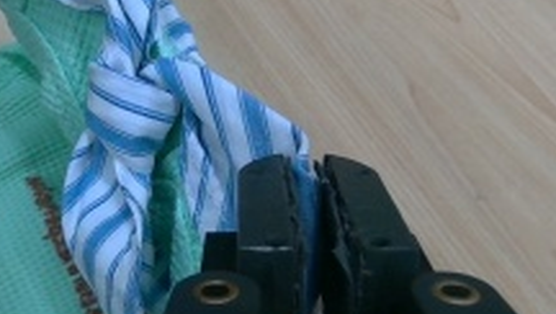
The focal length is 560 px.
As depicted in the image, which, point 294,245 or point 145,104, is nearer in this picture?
point 294,245

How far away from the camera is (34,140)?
0.201 m

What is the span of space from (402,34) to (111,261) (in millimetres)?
205

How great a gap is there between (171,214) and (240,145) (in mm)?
21

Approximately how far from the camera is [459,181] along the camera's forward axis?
231mm

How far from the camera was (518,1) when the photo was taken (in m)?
0.291

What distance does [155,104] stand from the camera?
99 millimetres

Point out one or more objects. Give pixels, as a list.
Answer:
- striped band [137, 117]

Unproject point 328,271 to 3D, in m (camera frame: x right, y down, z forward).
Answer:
(0.007, 0.017, 0.083)

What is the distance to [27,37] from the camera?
15.0 cm

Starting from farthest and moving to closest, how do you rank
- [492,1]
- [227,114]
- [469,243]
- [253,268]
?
[492,1], [469,243], [227,114], [253,268]

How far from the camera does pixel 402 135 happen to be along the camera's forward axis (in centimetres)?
23.7

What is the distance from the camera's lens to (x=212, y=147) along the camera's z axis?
0.319 ft

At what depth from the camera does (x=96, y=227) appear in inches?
3.91

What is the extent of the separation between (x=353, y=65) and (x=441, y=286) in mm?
190

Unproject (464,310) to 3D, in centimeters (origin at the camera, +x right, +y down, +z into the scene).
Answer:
(2.2, 1.8, 6.5)

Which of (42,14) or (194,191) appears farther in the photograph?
(42,14)

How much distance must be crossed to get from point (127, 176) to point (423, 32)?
20.3cm
